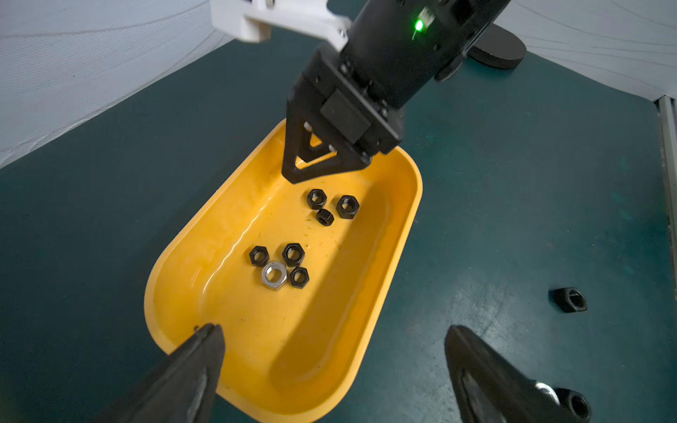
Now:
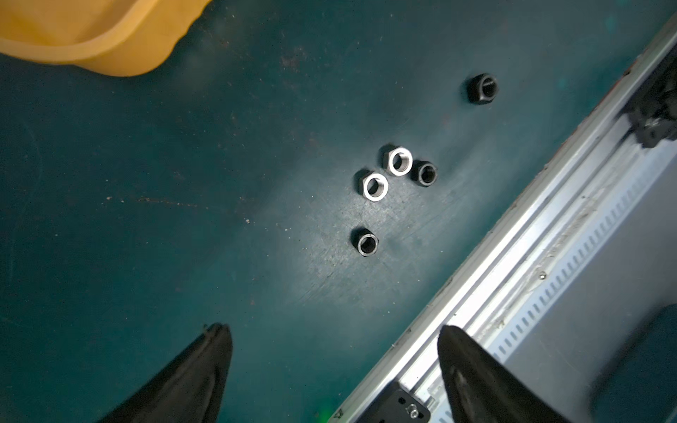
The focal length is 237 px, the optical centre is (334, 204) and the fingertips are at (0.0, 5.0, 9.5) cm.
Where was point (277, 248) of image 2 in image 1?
out of view
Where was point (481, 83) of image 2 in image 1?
[567, 293]
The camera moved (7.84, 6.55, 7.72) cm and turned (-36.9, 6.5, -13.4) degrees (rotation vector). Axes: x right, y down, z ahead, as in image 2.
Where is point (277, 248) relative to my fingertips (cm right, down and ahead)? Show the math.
Same point in image 1: out of view, so can't triangulate
Depth: about 20.9 cm
Right of the camera: about -5.0 cm
Down from the camera: about 3.6 cm
Offset = (right, down, depth) - fingertips = (-5.0, 3.6, 20.9) - (0.0, 5.0, 9.5) = (-5.0, -1.4, 11.4) cm
Between the fingers? no
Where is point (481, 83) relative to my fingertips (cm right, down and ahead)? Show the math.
Same point in image 1: (567, 293)
Lens distortion: small, but non-square pixels can throw off triangulation
Depth: about 22.1 cm
Right of the camera: about 13.7 cm
Down from the camera: about -10.6 cm
Offset = (right, down, depth) - fingertips = (13.7, -10.6, 22.1) - (0.0, 5.0, 9.5) = (13.7, -15.6, 12.6) cm
Between the fingers? no
